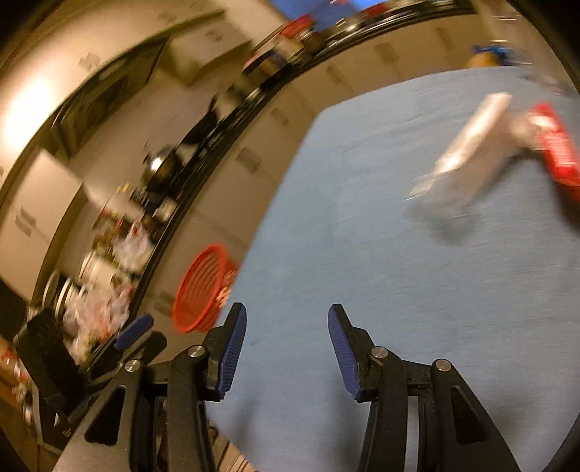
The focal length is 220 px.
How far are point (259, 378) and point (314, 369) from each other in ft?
0.243

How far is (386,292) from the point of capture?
0.188 m

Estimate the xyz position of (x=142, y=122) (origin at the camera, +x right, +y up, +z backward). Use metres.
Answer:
(-0.975, 0.870, -1.094)

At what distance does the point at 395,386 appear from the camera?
0.208 ft

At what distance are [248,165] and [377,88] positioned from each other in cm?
97.2

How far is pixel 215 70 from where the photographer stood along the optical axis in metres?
1.421

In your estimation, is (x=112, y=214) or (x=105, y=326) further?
(x=112, y=214)

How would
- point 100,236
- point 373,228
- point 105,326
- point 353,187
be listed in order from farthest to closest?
point 100,236 → point 105,326 → point 353,187 → point 373,228

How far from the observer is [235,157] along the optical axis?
102.1cm

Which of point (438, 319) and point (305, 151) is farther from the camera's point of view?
point (305, 151)

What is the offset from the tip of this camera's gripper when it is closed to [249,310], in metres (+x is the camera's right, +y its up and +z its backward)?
(-0.051, -0.046, -0.170)

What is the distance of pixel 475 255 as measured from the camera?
14.1cm

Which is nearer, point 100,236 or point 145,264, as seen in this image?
point 145,264

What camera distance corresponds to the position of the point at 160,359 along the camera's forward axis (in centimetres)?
76.3

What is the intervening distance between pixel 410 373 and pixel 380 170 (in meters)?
0.268

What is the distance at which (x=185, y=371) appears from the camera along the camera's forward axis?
6.5 centimetres

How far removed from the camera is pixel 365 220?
248 mm

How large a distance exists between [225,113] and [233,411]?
192.4cm

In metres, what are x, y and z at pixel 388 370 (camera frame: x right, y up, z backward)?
(0.041, -0.048, -0.073)

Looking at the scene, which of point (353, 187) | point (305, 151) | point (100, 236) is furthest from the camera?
point (100, 236)

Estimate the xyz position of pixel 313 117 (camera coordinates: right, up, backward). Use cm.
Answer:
(20.4, 98.9, -144.1)

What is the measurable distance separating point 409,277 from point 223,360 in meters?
0.172

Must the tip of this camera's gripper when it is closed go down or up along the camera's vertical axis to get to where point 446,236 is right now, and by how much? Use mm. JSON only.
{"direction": "up", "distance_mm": 50}

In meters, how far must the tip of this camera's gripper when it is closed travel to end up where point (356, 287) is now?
0.108

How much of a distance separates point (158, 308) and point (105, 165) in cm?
98.9

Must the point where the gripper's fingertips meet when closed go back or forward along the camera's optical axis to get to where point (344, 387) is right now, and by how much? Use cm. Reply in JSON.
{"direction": "forward", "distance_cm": 3.4}

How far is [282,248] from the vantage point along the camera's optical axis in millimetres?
323
